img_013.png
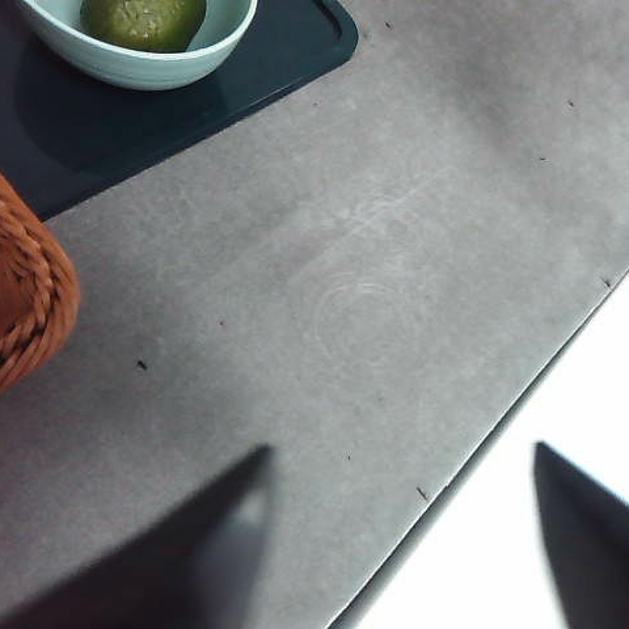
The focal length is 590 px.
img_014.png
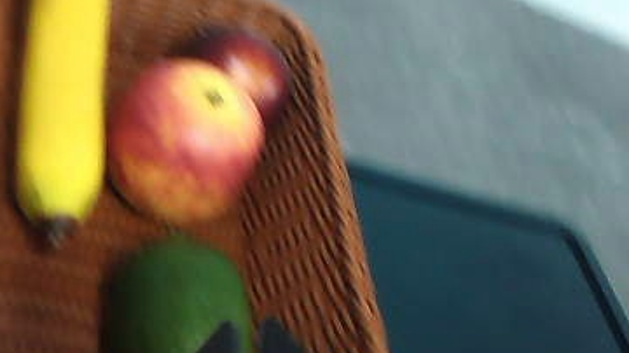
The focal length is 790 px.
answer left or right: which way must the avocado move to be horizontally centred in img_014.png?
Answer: Right
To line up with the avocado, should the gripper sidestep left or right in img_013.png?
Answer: Left
